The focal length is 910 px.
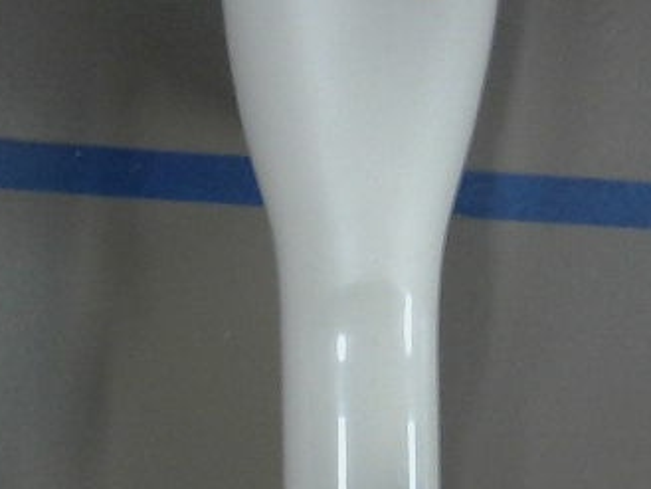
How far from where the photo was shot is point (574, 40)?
0.613ft

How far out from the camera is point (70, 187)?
182mm

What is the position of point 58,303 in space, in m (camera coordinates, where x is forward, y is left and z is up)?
(0.187, 0.055, -0.012)

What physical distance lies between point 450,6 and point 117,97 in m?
0.076

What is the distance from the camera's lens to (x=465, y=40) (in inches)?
5.21

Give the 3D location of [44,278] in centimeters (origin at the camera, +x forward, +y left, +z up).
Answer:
(18.5, 5.7, -0.7)

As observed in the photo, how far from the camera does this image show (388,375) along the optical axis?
13.1cm

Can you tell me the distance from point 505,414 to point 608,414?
0.024 meters

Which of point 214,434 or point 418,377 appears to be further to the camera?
point 214,434

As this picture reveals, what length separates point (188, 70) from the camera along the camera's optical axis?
179 mm

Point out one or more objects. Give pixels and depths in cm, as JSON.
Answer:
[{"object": "white brush handle", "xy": [365, 337], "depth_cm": 13.1}]

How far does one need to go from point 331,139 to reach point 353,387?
3.5cm

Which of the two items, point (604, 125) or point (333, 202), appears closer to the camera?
point (333, 202)

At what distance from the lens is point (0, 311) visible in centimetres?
18.6

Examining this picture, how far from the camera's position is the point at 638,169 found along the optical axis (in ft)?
0.639

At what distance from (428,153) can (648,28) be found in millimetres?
81

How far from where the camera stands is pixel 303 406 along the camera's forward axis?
0.134 m

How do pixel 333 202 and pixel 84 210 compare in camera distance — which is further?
pixel 84 210
